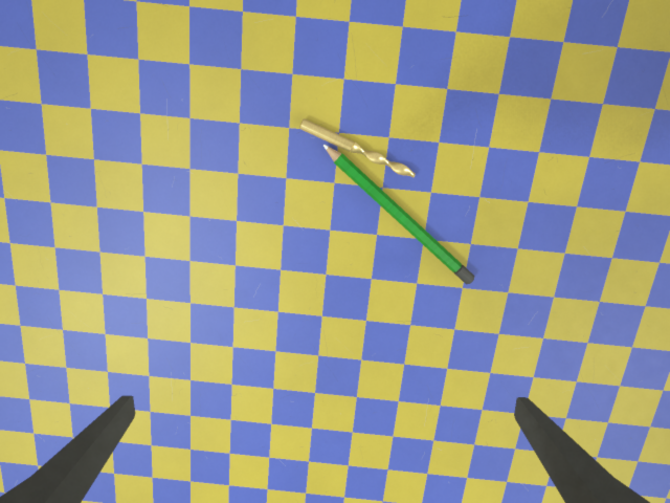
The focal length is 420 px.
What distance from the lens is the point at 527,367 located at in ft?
0.87

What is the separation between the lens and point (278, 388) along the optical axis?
0.906 feet

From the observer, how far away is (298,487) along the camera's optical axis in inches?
11.72

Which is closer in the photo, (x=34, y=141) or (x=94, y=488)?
(x=34, y=141)

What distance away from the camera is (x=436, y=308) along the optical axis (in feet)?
0.84

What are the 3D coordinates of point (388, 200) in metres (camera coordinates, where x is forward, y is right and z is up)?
(0.234, 0.030, 0.028)

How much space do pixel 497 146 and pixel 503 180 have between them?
0.064 feet

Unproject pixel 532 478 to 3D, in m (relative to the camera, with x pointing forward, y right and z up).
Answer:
(0.289, 0.136, -0.156)

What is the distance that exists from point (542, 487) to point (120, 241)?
324 mm

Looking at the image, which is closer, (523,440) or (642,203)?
(642,203)

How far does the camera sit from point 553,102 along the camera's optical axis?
0.22 meters

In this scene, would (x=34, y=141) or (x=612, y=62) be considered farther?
(x=34, y=141)

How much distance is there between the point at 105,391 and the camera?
0.28 meters

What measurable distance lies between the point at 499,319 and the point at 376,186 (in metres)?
0.11

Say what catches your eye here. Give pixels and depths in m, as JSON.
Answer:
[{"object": "pencil", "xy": [400, 215], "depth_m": 0.235}]

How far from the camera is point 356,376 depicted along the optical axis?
0.27m

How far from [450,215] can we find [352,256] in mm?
62

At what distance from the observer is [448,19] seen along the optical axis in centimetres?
21.4
